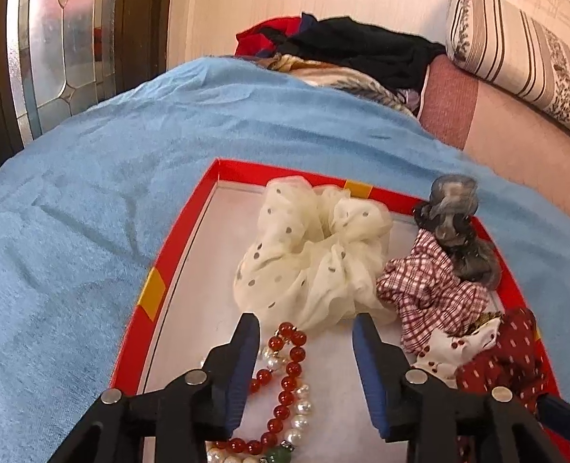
What's the distance from my viewpoint to the blue blanket seen at x=71, y=236, in centimetres? Answer in JSON. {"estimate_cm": 18.8}
how far away is the spot at pixel x=324, y=358 from the camera in this shot
(in centimetres) Answer in JSON. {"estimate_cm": 14.9}
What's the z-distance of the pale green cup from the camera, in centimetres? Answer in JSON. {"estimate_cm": null}
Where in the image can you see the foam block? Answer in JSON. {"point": null}
Locate a cream scrunchie and estimate the distance from the camera (centimetres). Answer in JSON. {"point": [314, 255], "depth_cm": 16.2}
Which of the spot at pixel x=325, y=312 and the spot at pixel x=129, y=259 is at the front, depth-wise? Answer in JSON. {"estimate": "spot at pixel x=325, y=312"}
